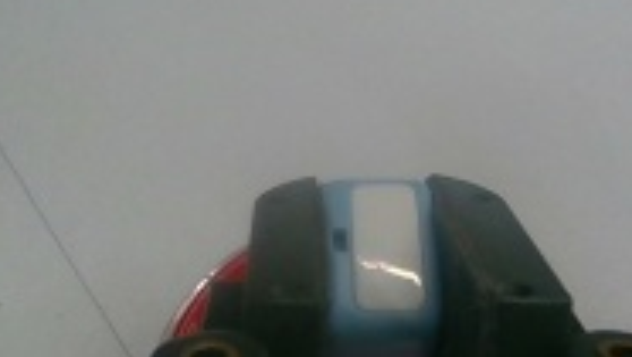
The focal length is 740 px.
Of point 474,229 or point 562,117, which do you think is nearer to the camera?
point 474,229

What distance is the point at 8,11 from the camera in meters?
0.225

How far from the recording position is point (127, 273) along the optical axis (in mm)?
168

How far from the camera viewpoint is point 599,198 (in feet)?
0.593

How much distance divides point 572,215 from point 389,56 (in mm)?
70

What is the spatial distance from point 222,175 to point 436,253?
10.3cm

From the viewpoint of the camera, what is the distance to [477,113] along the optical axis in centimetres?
19.9

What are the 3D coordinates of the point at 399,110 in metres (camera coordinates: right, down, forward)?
(0.022, -0.018, 0.199)

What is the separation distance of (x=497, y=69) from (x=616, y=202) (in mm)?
52

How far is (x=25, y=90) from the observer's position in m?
0.205

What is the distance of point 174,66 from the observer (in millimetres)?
210

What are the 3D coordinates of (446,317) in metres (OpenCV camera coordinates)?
(0.015, 0.016, 0.086)

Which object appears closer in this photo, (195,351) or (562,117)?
(195,351)

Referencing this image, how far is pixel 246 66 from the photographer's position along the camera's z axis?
21.0 cm

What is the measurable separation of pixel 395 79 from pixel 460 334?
5.29 inches

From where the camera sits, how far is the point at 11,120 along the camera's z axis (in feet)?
0.648

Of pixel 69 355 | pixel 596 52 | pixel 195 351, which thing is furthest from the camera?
pixel 596 52

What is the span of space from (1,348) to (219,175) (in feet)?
0.210

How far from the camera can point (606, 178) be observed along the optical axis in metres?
0.185

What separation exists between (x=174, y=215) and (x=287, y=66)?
58mm

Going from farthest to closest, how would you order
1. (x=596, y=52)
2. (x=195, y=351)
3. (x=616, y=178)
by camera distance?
1. (x=596, y=52)
2. (x=616, y=178)
3. (x=195, y=351)

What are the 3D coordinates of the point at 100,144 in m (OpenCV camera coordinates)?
(-0.056, -0.009, 0.192)
